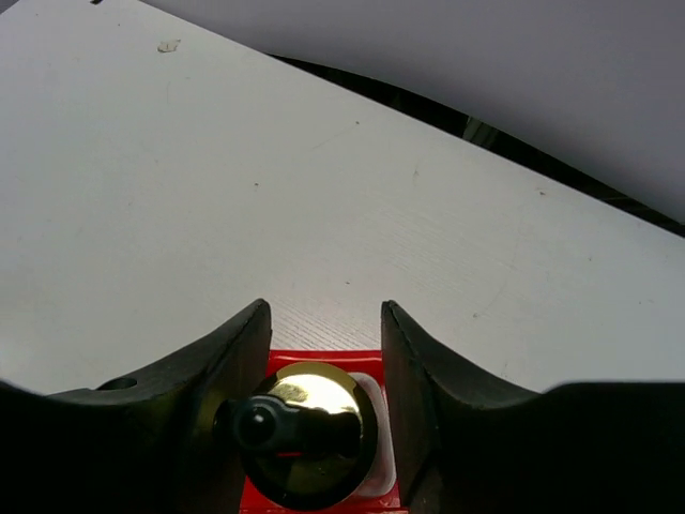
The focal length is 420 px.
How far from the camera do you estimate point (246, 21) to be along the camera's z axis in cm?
54.7

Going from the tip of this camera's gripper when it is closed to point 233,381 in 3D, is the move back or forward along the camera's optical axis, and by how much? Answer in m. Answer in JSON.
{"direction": "back", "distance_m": 0.048}

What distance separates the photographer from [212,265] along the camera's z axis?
42.2 centimetres

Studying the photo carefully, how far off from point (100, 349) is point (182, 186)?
188mm

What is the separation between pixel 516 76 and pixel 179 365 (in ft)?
1.440

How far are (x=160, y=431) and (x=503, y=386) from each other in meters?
0.060

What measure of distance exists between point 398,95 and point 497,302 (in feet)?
0.943

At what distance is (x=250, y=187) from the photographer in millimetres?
457

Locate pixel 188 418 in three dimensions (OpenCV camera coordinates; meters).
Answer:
(-0.027, 0.027, 0.073)

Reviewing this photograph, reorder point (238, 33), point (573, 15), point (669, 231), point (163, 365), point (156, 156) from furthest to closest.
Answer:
point (238, 33)
point (156, 156)
point (669, 231)
point (573, 15)
point (163, 365)

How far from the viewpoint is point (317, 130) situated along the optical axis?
48.5 cm

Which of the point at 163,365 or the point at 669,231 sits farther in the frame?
the point at 669,231

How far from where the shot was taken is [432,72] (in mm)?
469

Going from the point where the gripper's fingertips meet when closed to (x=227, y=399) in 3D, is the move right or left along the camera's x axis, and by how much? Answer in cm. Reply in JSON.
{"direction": "left", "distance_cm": 2.0}

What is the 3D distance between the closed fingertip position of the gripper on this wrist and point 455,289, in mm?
275

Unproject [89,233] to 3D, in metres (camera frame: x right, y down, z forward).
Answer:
(-0.271, -0.031, 0.444)

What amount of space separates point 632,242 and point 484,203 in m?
0.147

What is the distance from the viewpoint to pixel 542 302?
1.281ft

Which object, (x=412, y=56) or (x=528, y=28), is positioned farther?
(x=412, y=56)

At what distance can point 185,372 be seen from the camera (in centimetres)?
8.3

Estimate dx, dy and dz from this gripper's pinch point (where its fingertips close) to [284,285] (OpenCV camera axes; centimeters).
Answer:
(-5.1, 0.5, 26.0)

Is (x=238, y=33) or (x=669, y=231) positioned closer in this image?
(x=669, y=231)

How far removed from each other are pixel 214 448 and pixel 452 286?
0.340m

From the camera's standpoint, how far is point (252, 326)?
121 mm

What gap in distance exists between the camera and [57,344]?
39.6 centimetres

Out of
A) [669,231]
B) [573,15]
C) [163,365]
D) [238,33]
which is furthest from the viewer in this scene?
[238,33]

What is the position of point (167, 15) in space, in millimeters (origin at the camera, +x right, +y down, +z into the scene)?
(-247, -349, 583)
